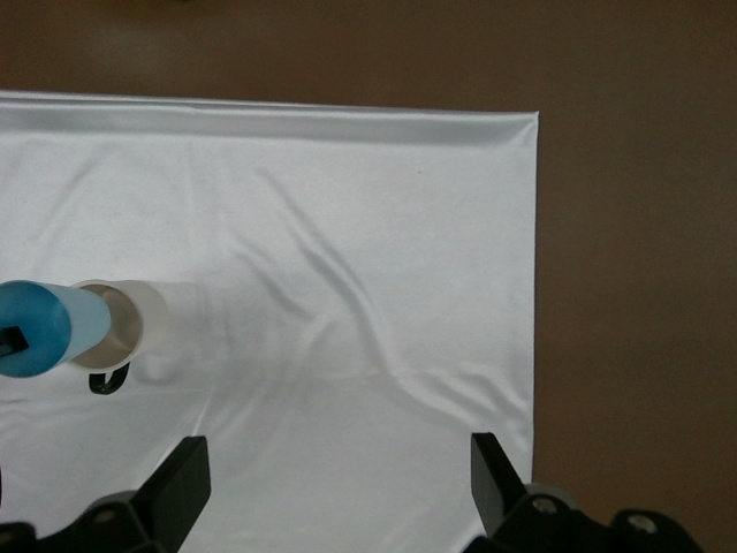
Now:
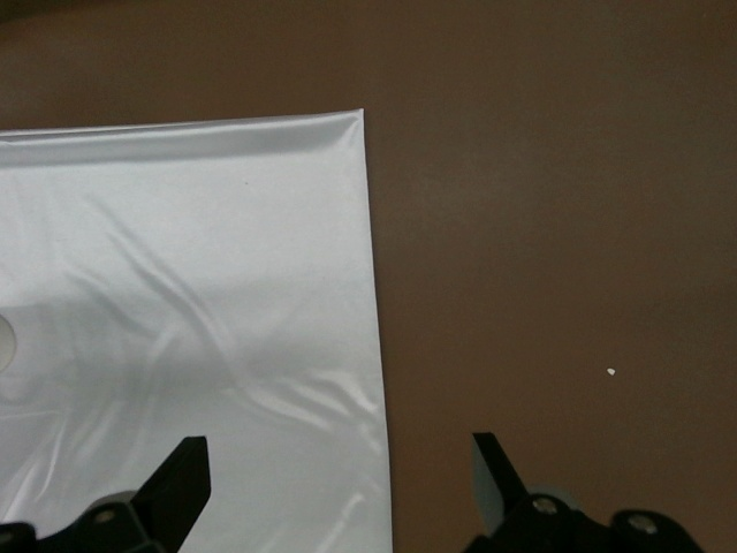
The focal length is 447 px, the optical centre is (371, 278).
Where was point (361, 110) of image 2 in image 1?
[536, 112]
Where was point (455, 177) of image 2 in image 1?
[616, 185]
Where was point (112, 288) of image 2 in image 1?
[273, 265]
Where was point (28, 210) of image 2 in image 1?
[197, 179]
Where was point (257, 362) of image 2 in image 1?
[412, 351]
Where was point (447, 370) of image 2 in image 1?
[594, 371]
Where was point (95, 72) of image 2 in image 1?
[282, 49]
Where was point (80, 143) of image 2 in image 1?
[259, 117]
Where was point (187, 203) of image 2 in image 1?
[359, 186]
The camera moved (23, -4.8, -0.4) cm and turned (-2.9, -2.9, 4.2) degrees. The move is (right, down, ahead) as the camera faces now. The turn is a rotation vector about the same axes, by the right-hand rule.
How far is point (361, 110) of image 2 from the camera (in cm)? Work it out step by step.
In image 1: (536, 112)
Lens distortion: small
With the camera's turn undone = (536, 112) rotated by (2.9, 2.9, -4.2) degrees = (552, 69)
Disparity in x = 552 − 361 = 191 px
Pixels from centre = 552 − 371 = 181 px
Depth = (focal length × move right − pixels from centre × move ahead) ÷ disparity = (447 × 23 − 181 × (-0.4)) ÷ 191 = (10281 − (-72.4)) ÷ 191 = 10353.4 ÷ 191 = 54.2 cm
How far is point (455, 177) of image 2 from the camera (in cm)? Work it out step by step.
In image 1: (616, 185)
Lens distortion: small
With the camera's turn undone = (616, 185) rotated by (2.9, 2.9, -4.2) degrees = (641, 139)
Disparity in x = 641 − 455 = 186 px
Pixels from centre = 641 − 371 = 270 px
Depth = (focal length × move right − pixels from centre × move ahead) ÷ disparity = (447 × 23 − 270 × (-0.4)) ÷ 186 = (10281 − (-108)) ÷ 186 = 10389 ÷ 186 = 55.9 cm
